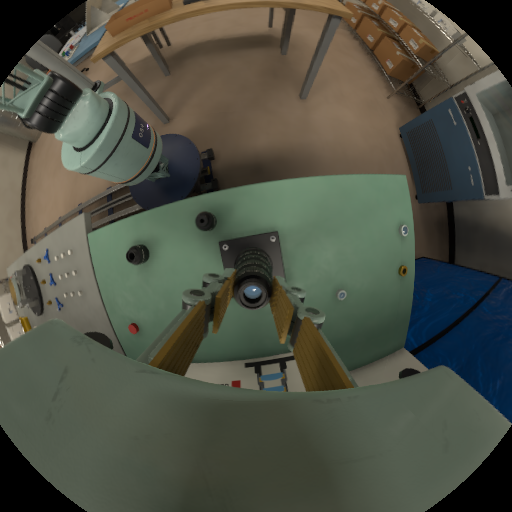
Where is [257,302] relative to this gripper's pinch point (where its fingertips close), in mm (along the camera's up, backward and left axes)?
(-10, 6, -5)

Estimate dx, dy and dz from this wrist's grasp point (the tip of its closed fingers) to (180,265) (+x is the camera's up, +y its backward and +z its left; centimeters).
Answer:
(2.0, -15.0, 14.7)

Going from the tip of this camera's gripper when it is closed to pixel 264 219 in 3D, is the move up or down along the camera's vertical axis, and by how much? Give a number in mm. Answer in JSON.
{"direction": "up", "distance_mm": 106}

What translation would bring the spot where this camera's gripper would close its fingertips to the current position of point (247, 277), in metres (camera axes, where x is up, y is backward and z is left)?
(0.017, 0.005, 0.005)

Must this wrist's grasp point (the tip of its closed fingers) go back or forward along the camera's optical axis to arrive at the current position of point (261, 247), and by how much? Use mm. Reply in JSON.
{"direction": "forward", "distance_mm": 135}

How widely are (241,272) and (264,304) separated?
0.045 metres

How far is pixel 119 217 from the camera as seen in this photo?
115.5 cm

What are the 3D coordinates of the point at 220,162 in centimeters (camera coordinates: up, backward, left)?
(63.9, -113.7, 24.3)

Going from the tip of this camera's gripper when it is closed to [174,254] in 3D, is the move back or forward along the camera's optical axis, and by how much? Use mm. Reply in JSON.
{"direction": "forward", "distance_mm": 147}

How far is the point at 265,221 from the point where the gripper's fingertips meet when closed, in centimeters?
17.4

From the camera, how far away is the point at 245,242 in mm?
329

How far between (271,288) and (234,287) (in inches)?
1.55

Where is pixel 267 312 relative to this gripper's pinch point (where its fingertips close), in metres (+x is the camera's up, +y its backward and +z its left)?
(-0.076, -0.166, -0.027)

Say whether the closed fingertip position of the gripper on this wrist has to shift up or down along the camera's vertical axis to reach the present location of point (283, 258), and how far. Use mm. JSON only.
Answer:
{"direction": "up", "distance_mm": 34}

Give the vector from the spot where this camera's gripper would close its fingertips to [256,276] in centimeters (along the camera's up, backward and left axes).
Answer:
(1.8, 0.5, -0.4)

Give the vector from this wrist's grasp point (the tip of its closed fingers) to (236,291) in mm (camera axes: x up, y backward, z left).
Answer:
(1, 2, 17)

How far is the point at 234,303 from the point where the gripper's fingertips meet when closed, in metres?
0.176

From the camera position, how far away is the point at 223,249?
0.331 m

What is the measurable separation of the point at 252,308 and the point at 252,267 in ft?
0.165

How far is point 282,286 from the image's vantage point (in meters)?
0.181
